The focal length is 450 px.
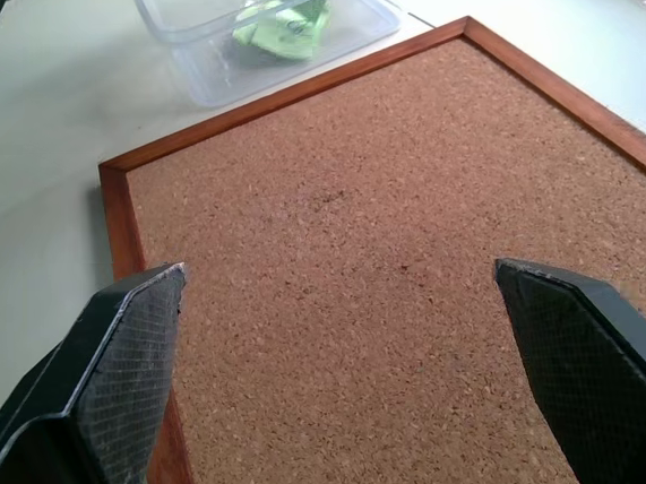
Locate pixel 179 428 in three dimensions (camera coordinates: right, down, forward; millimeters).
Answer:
(-65, 84, 196)

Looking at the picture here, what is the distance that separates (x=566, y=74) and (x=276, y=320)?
0.251 m

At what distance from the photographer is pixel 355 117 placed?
0.985 feet

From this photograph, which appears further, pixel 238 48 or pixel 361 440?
pixel 238 48

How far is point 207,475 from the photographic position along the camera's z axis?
0.596 feet

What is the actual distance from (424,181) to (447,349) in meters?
0.102

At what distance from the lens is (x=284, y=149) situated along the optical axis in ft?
0.955

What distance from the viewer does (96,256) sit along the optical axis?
27.5 cm

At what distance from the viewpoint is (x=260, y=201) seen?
0.874ft

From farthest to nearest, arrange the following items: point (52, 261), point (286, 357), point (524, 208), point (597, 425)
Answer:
1. point (52, 261)
2. point (524, 208)
3. point (286, 357)
4. point (597, 425)

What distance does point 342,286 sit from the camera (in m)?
0.223

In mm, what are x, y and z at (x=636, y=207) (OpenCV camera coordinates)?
(156, -17, 224)

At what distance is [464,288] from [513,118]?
127mm

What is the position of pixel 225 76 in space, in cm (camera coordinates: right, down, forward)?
(-8.3, -14.0, 37.2)

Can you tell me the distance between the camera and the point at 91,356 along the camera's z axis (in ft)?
0.201

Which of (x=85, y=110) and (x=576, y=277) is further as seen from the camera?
(x=85, y=110)

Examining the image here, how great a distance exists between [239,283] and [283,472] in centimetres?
9.6

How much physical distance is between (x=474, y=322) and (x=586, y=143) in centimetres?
13.4

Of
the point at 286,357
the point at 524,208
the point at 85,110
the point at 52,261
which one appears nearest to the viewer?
the point at 286,357

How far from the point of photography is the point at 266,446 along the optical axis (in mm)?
184

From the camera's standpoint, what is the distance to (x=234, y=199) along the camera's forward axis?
10.67 inches

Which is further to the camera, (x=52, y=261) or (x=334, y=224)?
(x=52, y=261)

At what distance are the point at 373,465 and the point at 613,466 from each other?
0.401 ft
